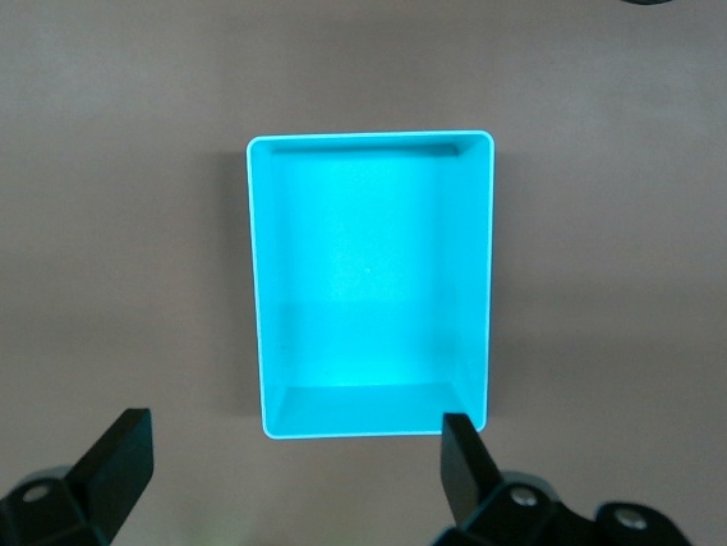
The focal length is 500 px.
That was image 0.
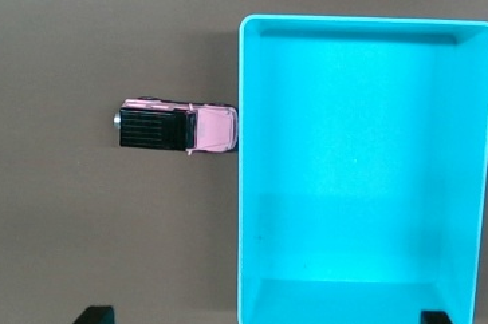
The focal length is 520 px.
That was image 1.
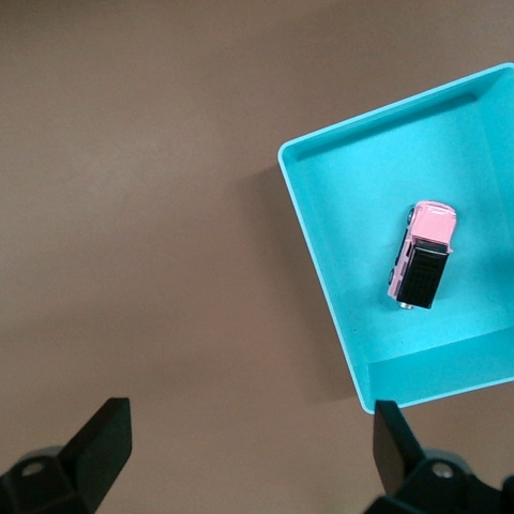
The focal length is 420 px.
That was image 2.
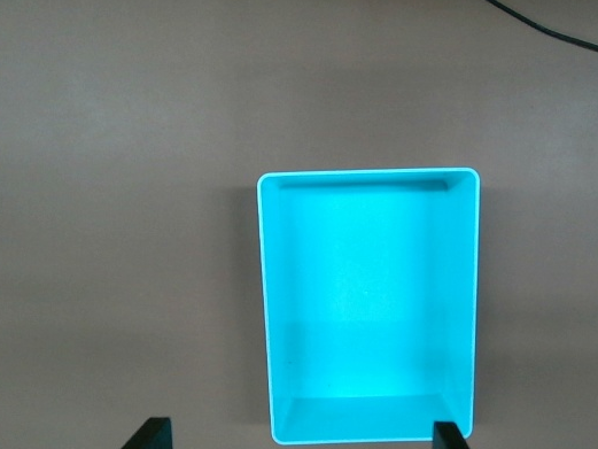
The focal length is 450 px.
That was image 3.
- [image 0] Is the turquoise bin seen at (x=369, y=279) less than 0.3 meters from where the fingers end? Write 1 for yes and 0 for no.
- 0
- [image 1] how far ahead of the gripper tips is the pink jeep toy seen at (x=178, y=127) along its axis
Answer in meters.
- 0.393 meters
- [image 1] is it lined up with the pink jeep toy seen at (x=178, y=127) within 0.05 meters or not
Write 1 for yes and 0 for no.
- 0
